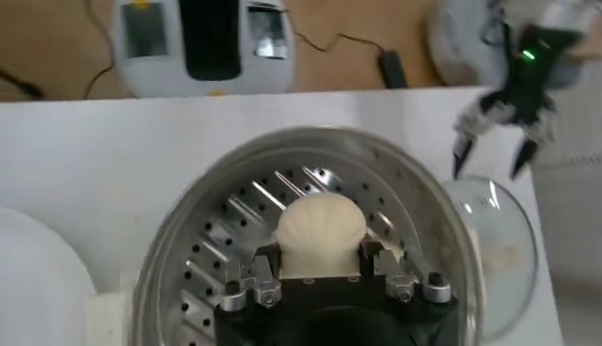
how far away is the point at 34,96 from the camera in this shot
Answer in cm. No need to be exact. 102 cm
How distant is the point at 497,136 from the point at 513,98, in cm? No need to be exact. 25 cm
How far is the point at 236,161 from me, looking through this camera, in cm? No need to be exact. 26 cm
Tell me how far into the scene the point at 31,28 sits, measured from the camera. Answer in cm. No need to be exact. 102 cm
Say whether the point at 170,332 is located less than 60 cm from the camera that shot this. yep
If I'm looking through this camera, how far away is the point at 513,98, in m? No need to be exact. 0.39 m
